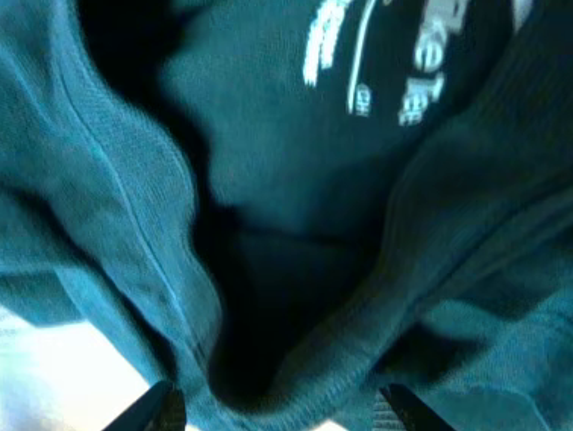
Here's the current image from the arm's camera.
- How far away along the pointing direction is the garment at (x=347, y=182) from the gripper fingertips?
[A] 0.046 metres
[B] 0.080 metres
- A
- Work out whether, in its camera frame, the gripper shifts up or down to point straight at the garment at (x=347, y=182).
[A] up
[B] down
- A
- How far should you strafe to line up with the garment at (x=347, y=182)? [meters]
- Right: 0.017 metres
